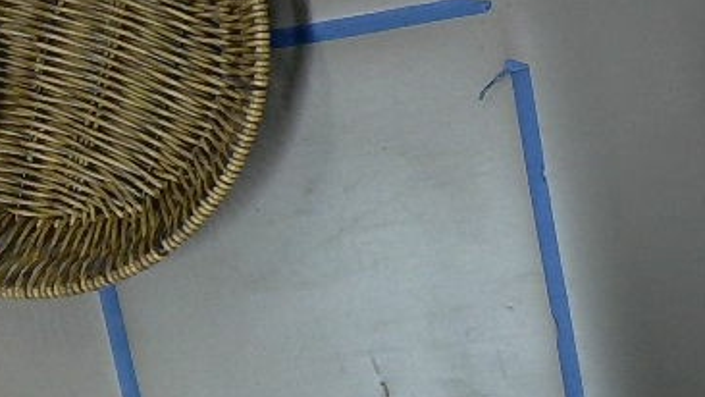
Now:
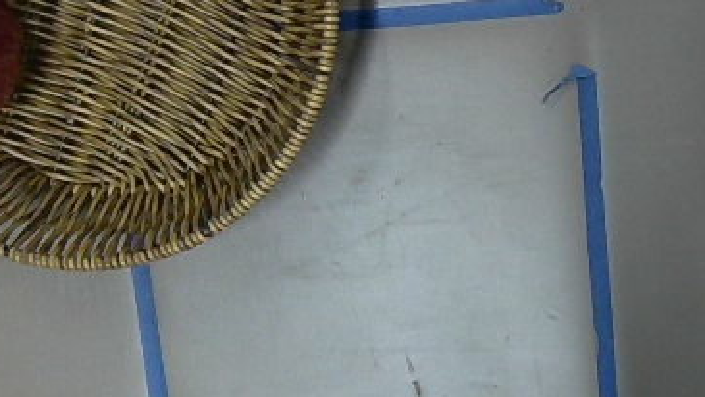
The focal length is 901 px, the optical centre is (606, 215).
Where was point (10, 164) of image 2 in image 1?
out of view
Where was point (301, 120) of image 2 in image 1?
[242, 135]
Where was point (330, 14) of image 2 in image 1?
[260, 31]
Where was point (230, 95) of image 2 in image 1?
[178, 120]
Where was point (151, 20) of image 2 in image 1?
[97, 54]
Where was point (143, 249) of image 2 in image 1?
[103, 273]
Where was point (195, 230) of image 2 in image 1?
[151, 250]
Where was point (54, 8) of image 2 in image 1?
[6, 52]
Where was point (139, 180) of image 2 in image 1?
[99, 209]
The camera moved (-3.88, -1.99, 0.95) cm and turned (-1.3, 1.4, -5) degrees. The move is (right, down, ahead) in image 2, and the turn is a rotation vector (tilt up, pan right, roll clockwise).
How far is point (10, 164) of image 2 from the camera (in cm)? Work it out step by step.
In image 1: out of view, so can't triangulate
Depth by eye ≈ 44.5 cm
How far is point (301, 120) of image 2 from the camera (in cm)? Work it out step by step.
In image 1: (242, 135)
Lens distortion: small
With the camera's turn undone = (242, 135) rotated by (1.3, -1.4, 5) degrees = (225, 81)
Parallax in x = 225 - 301 = -76 px
Pixels from centre = 225 - 606 = -381 px
Depth = (focal length × move right - pixels from centre × move ahead) / parallax = (901 × (-3.88) - (-381) × 0.95) / (-76) = (-3495.88 - (-361.95)) / (-76) = -3133.93 / (-76) = 41.2 cm
